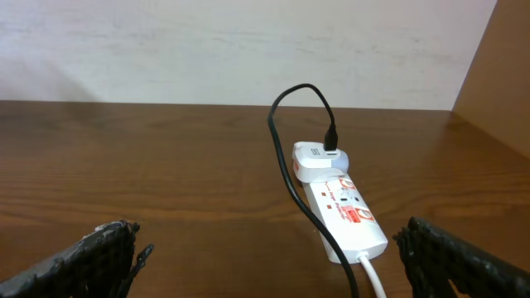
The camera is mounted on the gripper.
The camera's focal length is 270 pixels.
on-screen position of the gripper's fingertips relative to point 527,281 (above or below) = above
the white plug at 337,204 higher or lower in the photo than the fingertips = higher
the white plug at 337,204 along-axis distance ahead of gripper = 187 mm
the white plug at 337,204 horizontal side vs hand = right
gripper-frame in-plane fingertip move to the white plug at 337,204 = 86 mm to the right, 119 mm down
